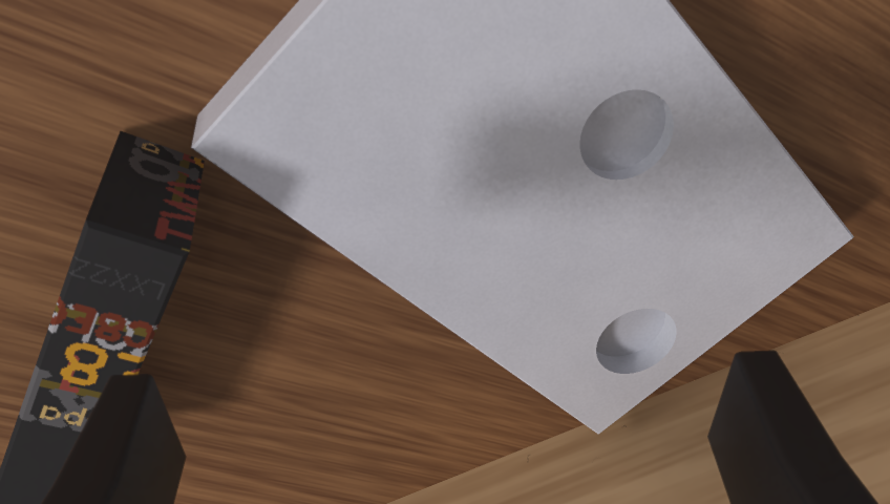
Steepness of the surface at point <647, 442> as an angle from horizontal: 90°
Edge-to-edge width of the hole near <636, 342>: 21 mm
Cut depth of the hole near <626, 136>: 4 mm
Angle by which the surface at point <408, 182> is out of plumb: 90°
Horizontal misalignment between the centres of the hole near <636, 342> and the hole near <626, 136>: 57 mm
